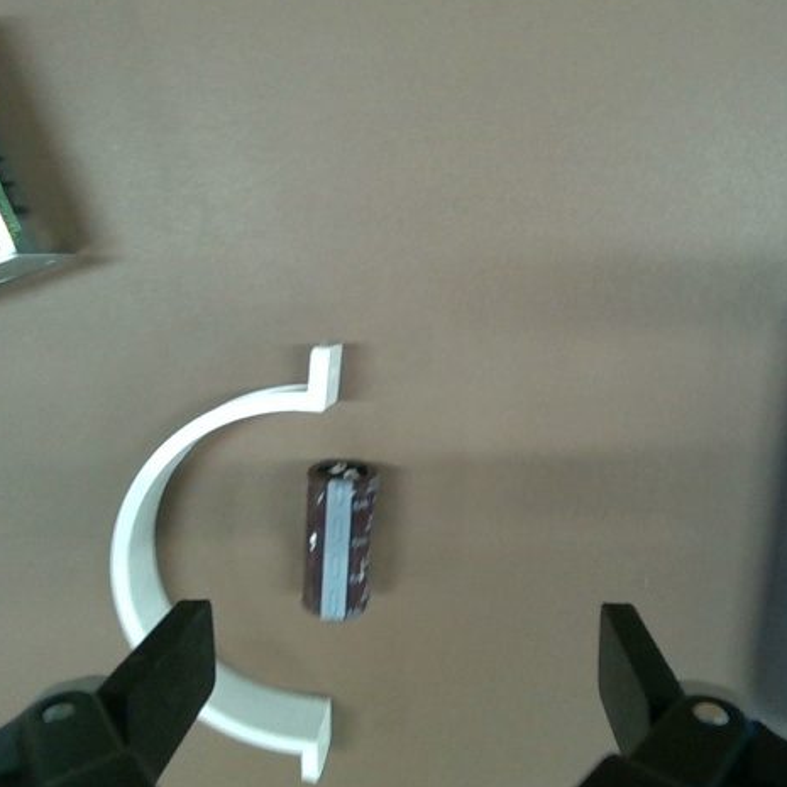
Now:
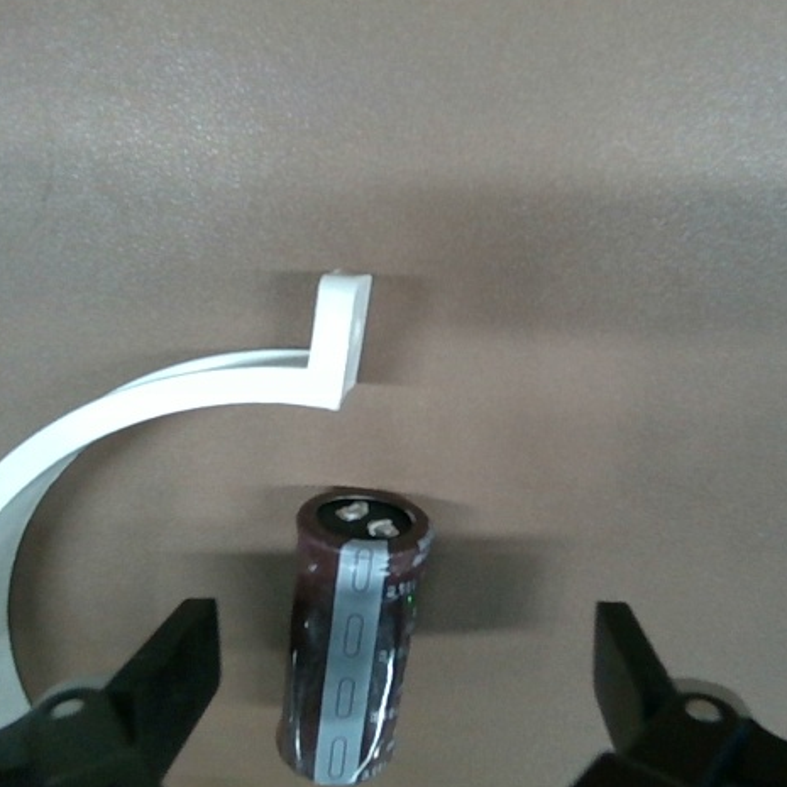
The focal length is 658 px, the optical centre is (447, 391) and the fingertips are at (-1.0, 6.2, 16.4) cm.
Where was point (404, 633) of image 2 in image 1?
[365, 530]
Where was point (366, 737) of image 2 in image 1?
[348, 590]
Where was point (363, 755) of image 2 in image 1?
[347, 601]
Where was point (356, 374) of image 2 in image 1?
[336, 396]
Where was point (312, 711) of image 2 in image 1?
[317, 576]
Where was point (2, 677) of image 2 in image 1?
[149, 560]
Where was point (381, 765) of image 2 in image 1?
[359, 610]
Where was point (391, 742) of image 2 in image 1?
[364, 596]
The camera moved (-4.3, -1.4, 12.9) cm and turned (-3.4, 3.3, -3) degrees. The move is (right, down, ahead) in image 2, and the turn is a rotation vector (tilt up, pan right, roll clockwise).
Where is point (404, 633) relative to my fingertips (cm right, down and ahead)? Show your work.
In image 1: (365, 530)
Lens distortion: small
With the camera's turn undone = (365, 530) rotated by (3.4, -3.3, 3) degrees = (321, 485)
Parallax in y = 485 − 633 = -148 px
Pixels from centre = 485 − 391 = 94 px
Depth = (focal length × move down − pixels from centre × move ahead) / parallax = (658 × (-1.4) − 94 × 12.9) / (-148) = (-921.2 − 1212.6) / (-148) = -2133.8 / (-148) = 14.4 cm
Right of the camera = (x − centre x) × depth / focal length = (404 − 447) × 14.4 / 658 = -0.9 cm
Down from the camera = (y − centre y) × depth / focal length = (633 − 391) × 14.4 / 658 = 5.3 cm
From the fingertips = (right, down, depth) − fingertips = (-0.9, 5.3, 14.4) − (-1.0, 6.2, 16.4) = (0.1, -0.9, -2.0) cm
Would closing now pinch that exact spot? maybe
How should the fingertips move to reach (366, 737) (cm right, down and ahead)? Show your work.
In image 1: (348, 590)
Lens distortion: small
With the camera's turn undone = (348, 590) rotated by (3.4, -3.3, 3) degrees = (301, 544)
Parallax in y = 544 − 737 = -193 px
Pixels from centre = 544 − 391 = 153 px
Depth = (focal length × move down − pixels from centre × move ahead) / parallax = (658 × (-1.4) − 153 × 12.9) / (-193) = (-921.2 − 1973.7) / (-193) = -2894.9 / (-193) = 15.0 cm
Right of the camera = (x − centre x) × depth / focal length = (366 − 447) × 15.0 / 658 = -1.8 cm
Down from the camera = (y − centre y) × depth / focal length = (737 − 391) × 15.0 / 658 = 7.9 cm
From the fingertips = (right, down, depth) − fingertips = (-1.8, 7.9, 15.0) − (-1.0, 6.2, 16.4) = (-0.8, 1.7, -1.4) cm
Would closing now pinch that exact spot? maybe
